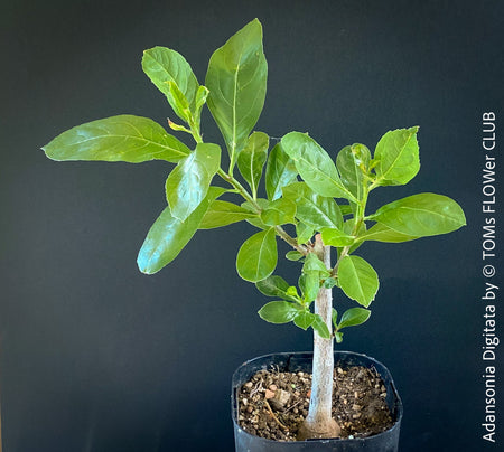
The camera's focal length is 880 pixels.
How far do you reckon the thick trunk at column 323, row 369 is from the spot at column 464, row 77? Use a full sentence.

The thick trunk at column 323, row 369 and the spot at column 464, row 77 are 8.2 inches apart.

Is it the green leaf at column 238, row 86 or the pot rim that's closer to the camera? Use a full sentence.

Between the green leaf at column 238, row 86 and the pot rim, the one more in the foreground is the green leaf.

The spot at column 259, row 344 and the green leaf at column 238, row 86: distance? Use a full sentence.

The vector from the spot at column 259, row 344 to the green leaf at column 238, row 86 has a length of 9.3 inches.

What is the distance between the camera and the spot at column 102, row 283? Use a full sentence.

The range from the camera to the spot at column 102, row 283 is 21.7 inches.

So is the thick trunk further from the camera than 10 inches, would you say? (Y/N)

Y

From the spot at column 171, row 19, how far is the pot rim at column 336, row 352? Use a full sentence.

Measured point to point, the spot at column 171, row 19 and the pot rim at column 336, row 352 are 8.5 inches apart.

